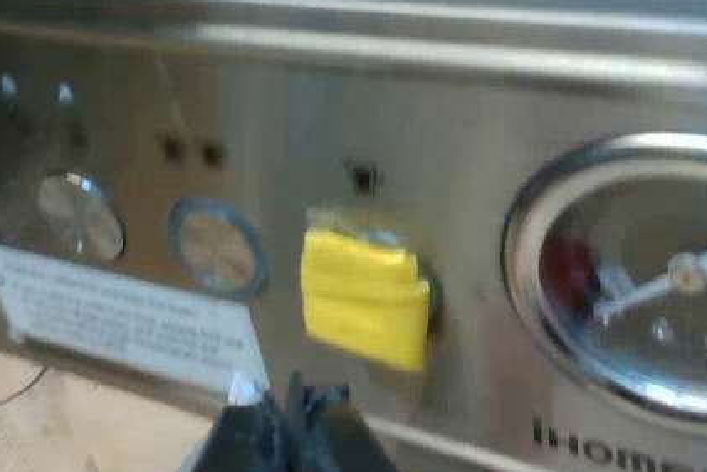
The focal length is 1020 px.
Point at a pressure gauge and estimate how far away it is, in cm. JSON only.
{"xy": [665, 284], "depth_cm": 13.7}
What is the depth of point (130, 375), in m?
0.21
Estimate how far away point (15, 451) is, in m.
0.41
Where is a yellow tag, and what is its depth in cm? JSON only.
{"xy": [363, 294], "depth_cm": 15.9}
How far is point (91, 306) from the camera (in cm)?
20.4
